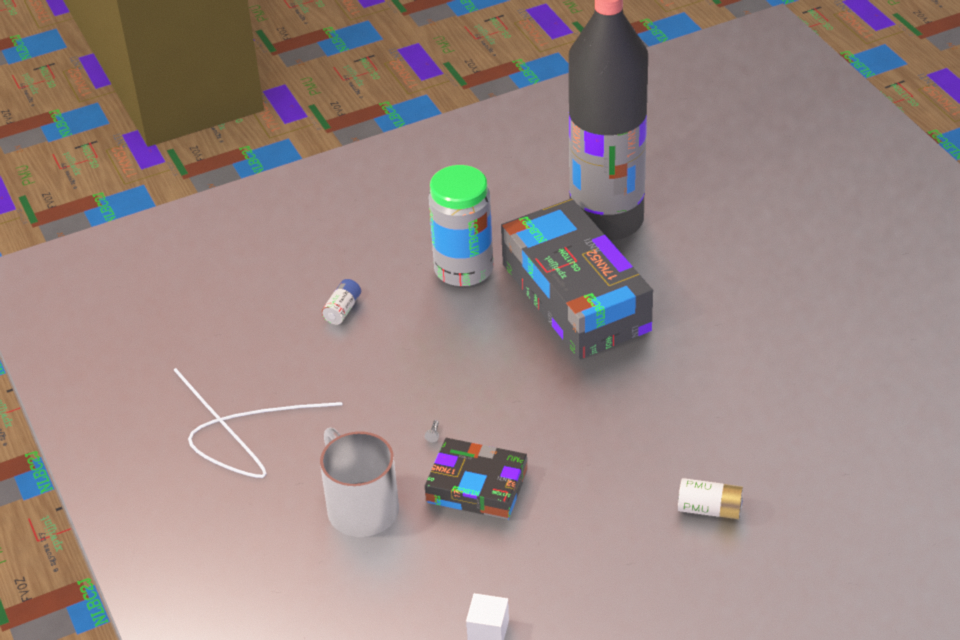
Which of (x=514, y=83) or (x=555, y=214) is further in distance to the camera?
(x=514, y=83)

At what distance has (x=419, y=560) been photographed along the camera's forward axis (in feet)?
5.949

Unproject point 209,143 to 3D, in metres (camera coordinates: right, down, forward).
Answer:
(-0.551, -0.360, 3.745)

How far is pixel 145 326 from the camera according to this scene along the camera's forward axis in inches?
81.66

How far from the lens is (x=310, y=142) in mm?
3733

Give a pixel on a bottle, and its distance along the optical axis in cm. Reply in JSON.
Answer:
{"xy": [608, 121], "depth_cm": 202.8}

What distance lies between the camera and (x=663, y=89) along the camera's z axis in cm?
235.7

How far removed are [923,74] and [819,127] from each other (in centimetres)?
163.0

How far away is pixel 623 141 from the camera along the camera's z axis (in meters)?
2.051

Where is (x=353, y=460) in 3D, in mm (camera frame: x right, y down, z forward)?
(-128, 142, 1862)

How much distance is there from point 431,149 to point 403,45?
5.663 feet

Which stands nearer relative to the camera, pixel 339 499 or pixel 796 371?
pixel 339 499

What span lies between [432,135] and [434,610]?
743 millimetres

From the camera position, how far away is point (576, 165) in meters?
2.096

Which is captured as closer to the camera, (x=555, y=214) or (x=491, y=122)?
(x=555, y=214)

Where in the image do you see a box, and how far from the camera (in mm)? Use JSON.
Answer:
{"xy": [577, 278], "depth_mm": 2009}

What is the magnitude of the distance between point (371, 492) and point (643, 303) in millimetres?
395

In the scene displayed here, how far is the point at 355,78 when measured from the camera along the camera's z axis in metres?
3.887

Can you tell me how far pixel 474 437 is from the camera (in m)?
1.930
